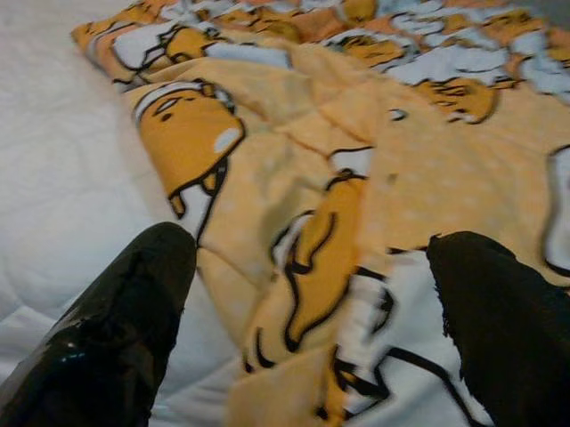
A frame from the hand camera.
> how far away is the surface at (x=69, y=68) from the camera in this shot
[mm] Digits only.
561
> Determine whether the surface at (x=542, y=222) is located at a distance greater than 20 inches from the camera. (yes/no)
No.
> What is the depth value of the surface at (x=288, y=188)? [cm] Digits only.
29.6
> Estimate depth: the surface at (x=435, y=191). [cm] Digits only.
28.8
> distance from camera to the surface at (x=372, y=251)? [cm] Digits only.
24.3
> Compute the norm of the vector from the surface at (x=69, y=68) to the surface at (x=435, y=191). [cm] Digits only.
56.9
